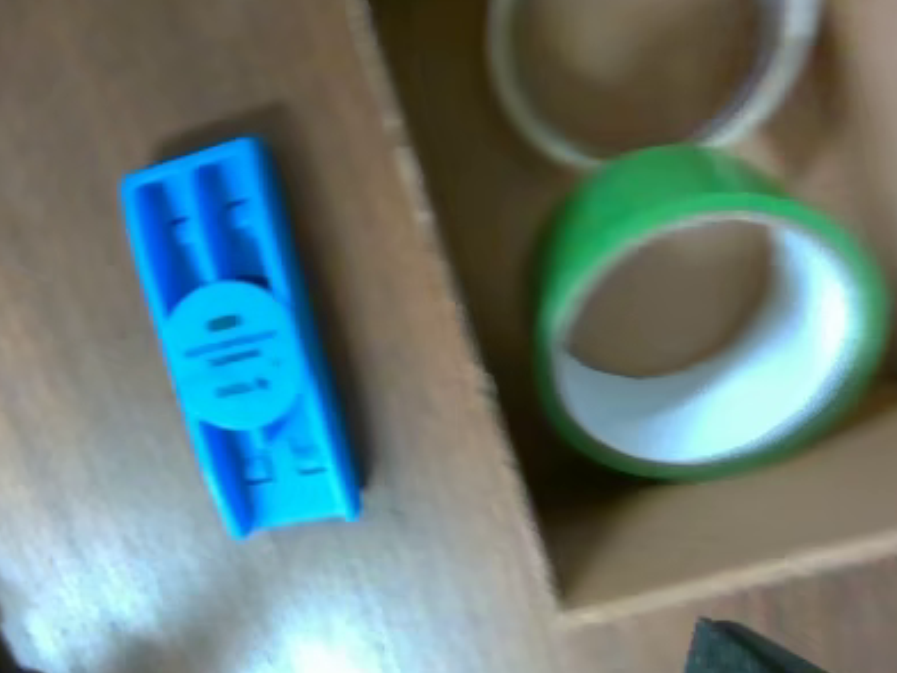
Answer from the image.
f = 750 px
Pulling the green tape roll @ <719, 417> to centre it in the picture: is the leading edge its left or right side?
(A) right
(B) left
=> (B)
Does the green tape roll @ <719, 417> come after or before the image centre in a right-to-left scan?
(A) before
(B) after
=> (A)
